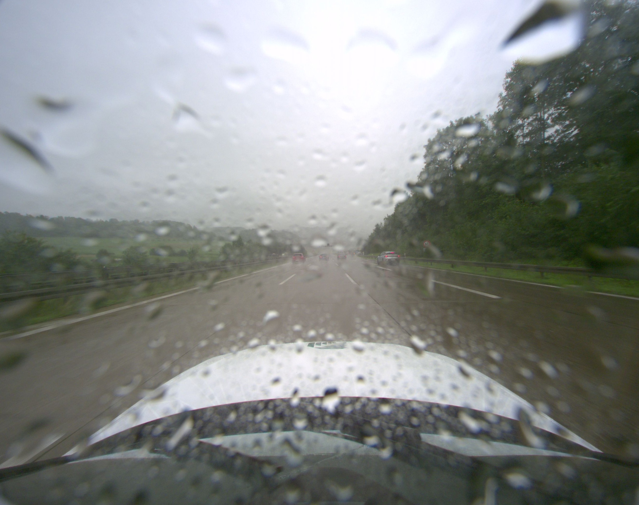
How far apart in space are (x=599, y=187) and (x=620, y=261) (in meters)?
3.78

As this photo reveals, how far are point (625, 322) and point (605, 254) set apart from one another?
39.3ft

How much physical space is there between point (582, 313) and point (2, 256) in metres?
43.8

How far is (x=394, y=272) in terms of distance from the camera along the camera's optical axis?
2574cm

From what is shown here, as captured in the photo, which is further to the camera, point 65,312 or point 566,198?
point 566,198

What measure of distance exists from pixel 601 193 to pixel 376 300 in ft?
43.8

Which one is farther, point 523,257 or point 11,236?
point 11,236

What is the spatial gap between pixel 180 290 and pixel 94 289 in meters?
3.63

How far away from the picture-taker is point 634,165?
977cm

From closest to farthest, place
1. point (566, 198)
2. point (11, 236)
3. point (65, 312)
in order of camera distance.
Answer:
point (65, 312)
point (566, 198)
point (11, 236)

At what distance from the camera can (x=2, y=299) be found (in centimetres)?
549

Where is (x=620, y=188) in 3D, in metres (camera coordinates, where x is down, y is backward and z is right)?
(-2.53, -9.75, 12.10)

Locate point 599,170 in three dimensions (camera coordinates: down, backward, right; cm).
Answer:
(-376, -1124, 1296)

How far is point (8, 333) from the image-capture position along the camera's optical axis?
5253mm

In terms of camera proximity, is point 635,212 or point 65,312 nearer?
point 65,312

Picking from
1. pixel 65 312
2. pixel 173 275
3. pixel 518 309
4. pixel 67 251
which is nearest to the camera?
pixel 518 309

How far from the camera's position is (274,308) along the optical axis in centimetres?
672

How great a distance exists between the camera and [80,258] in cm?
3080

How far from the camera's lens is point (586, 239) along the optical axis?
1279 centimetres

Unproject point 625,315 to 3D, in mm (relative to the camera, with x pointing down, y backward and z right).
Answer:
(1440, -5423, 6843)

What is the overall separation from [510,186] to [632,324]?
28.2 meters

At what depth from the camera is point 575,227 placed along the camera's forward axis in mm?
12205

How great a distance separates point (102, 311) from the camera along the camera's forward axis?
700cm
